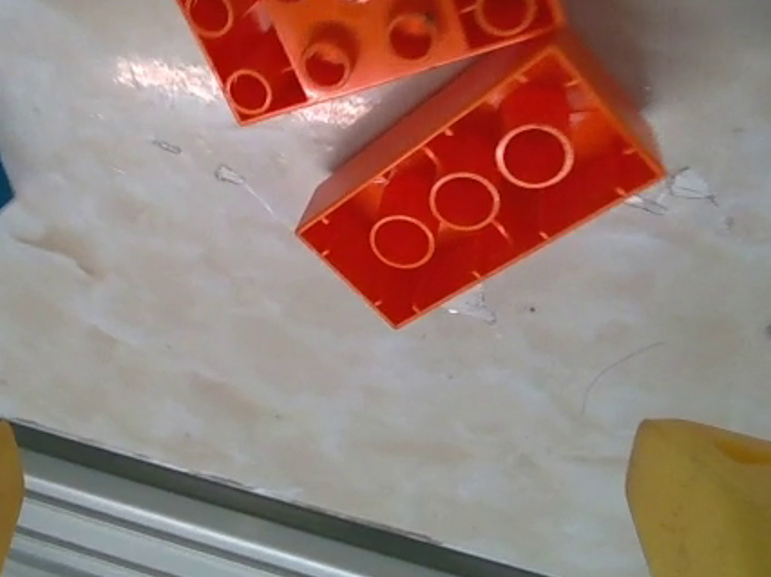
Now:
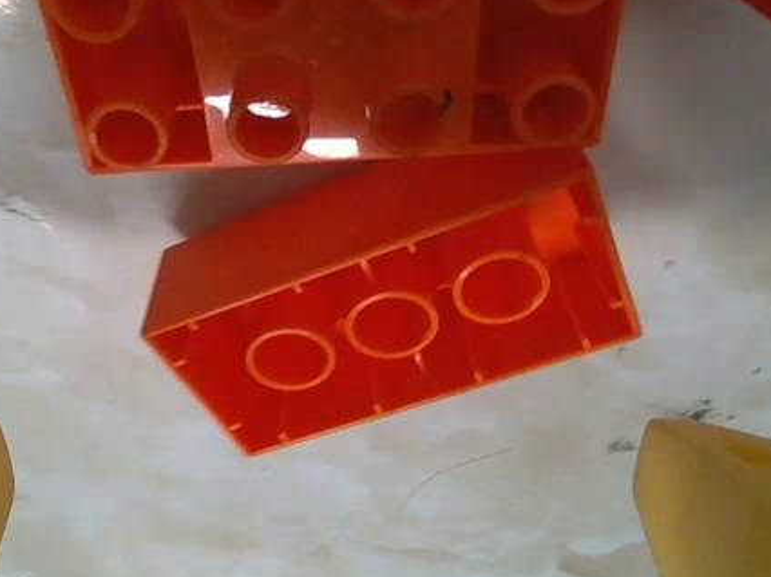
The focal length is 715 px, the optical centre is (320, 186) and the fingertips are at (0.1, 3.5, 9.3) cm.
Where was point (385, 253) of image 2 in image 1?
[431, 140]
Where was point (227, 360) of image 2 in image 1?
[358, 248]
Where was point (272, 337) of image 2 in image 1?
[383, 224]
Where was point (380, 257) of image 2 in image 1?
[431, 145]
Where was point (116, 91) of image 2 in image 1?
[237, 64]
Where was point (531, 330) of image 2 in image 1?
[574, 188]
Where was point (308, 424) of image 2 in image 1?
[430, 295]
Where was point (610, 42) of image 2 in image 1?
out of view
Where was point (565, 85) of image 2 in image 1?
out of view
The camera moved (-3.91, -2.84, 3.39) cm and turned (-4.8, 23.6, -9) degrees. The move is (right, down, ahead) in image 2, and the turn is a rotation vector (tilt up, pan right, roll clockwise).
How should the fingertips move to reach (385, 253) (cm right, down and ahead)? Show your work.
In image 1: (431, 140)
Lens distortion: small
Without the rotation = (431, 140) rotated by (4.8, -23.6, 9) degrees = (143, 72)
Parallax in x = 143 - 385 = -242 px
Pixels from centre = 143 - 320 = -177 px
Depth = (focal length · move right - pixels from centre · move ahead) / parallax = (715 · (-3.91) - (-177) · 3.39) / (-242) = (-2795.65 - (-600.03)) / (-242) = -2195.62 / (-242) = 9.1 cm
Right of the camera = (x - centre x) · depth / focal length = (385 - 320) · 9.1 / 715 = 0.8 cm
Down from the camera = (y - centre y) · depth / focal length = (253 - 186) · 9.1 / 715 = 0.9 cm
Offset = (right, down, depth) - fingertips = (0.8, 0.9, 9.1) - (0.1, 3.5, 9.3) = (0.7, -2.6, -0.2) cm
Between the fingers? no
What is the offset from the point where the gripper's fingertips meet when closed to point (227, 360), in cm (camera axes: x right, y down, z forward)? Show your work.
In image 1: (358, 248)
Lens distortion: small
Without the rotation = (358, 248) rotated by (4.8, -23.6, 9) degrees = (47, 171)
Parallax in y = 171 - 360 = -189 px
Pixels from centre = 171 - 186 = -15 px
Depth = (focal length · move down - pixels from centre · move ahead) / parallax = (715 · (-2.84) - (-15) · 3.39) / (-189) = (-2030.6 - (-50.85)) / (-189) = -1979.75 / (-189) = 10.5 cm
Right of the camera = (x - centre x) · depth / focal length = (227 - 320) · 10.5 / 715 = -1.4 cm
Down from the camera = (y - centre y) · depth / focal length = (360 - 186) · 10.5 / 715 = 2.6 cm
Offset = (right, down, depth) - fingertips = (-1.4, 2.6, 10.5) - (0.1, 3.5, 9.3) = (-1.5, -0.9, 1.2) cm
Between the fingers? maybe
